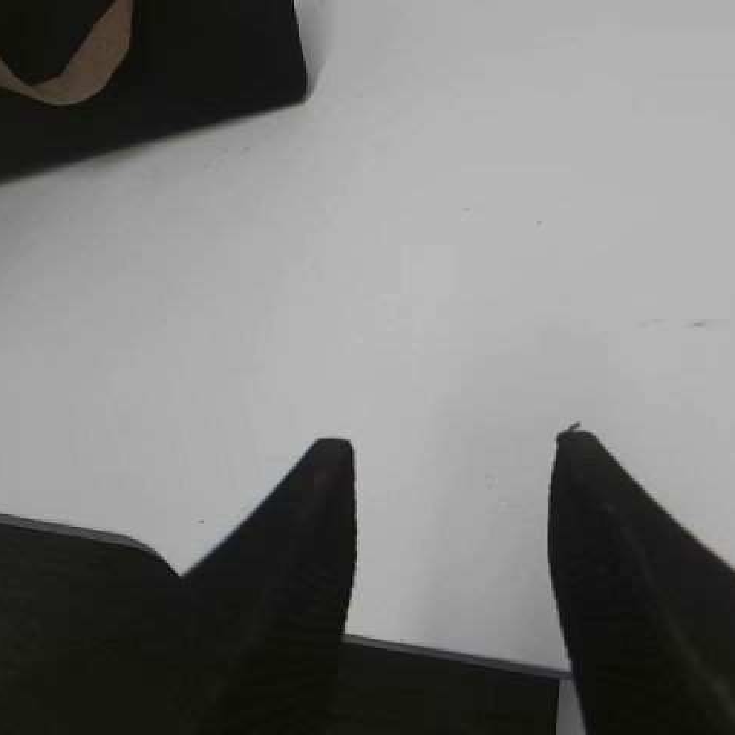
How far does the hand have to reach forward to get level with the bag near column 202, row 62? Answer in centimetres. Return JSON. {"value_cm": 35.9}
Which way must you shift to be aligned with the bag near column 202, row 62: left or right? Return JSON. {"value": "left"}
